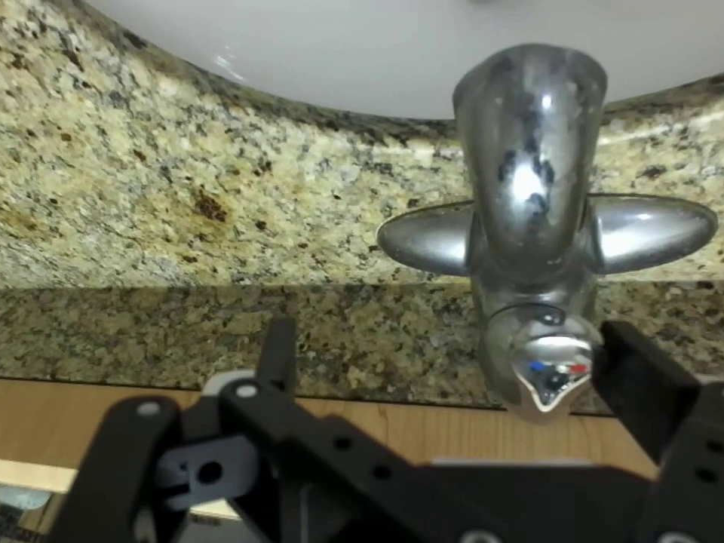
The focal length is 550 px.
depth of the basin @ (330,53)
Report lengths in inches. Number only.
9.4

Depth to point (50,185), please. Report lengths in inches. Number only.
12.7

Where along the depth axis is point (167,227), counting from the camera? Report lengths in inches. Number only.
13.3

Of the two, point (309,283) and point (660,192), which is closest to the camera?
point (660,192)

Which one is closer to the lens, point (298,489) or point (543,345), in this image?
point (298,489)

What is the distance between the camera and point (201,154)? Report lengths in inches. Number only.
11.0

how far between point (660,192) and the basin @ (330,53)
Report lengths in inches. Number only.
6.2

